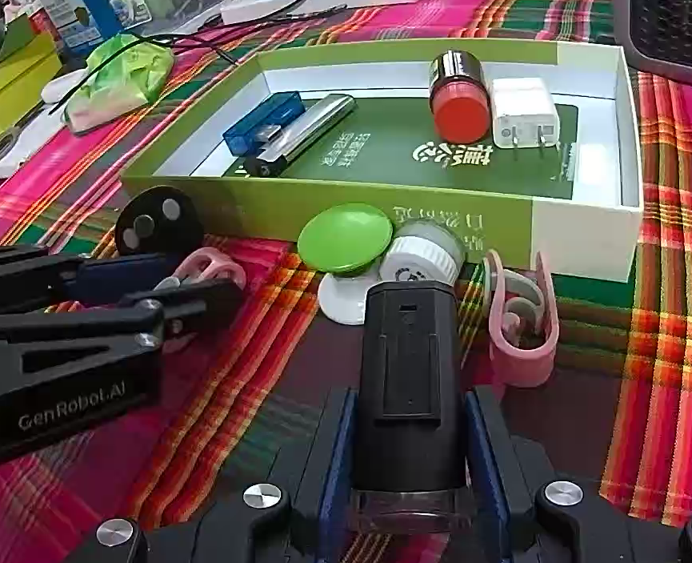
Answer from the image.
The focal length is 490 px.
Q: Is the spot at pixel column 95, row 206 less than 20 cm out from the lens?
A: no
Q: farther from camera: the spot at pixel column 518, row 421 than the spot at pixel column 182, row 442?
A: no
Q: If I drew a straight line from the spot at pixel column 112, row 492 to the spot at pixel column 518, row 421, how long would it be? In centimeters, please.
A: 14.2 cm
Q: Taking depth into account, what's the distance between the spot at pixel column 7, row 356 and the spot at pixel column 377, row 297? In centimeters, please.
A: 9.9 cm
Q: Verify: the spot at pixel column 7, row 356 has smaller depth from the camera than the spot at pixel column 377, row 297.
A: yes
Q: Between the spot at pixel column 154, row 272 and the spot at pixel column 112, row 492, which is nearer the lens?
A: the spot at pixel column 112, row 492
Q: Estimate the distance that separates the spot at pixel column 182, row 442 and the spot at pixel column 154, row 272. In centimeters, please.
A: 7.3 cm
